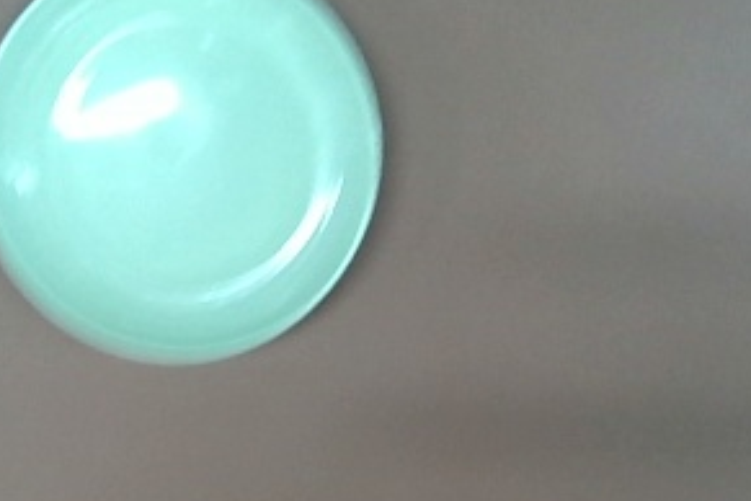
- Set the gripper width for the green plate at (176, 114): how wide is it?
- 8.0 inches
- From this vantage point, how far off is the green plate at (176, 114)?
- 19.9 inches
